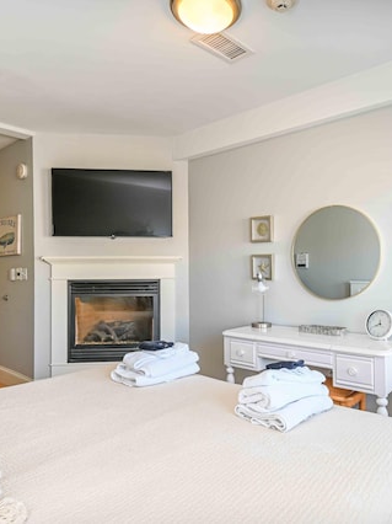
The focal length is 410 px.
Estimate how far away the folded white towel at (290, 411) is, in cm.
147.8
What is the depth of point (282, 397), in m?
1.521
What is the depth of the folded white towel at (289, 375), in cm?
162.3
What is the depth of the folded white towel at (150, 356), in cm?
208.2
